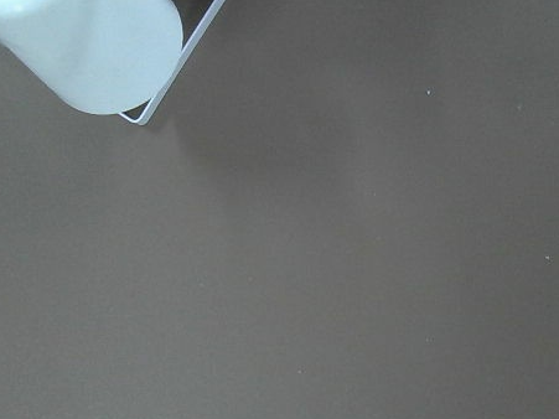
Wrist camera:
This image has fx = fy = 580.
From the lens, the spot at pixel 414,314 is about 37.6 cm away.
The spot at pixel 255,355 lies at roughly 38.2 cm from the camera.
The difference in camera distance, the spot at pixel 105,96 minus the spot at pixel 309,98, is -9.8 cm.
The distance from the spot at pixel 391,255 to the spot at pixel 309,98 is 11.6 cm.
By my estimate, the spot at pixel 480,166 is 37.2 cm from the camera.
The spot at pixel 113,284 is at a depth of 38.7 cm.
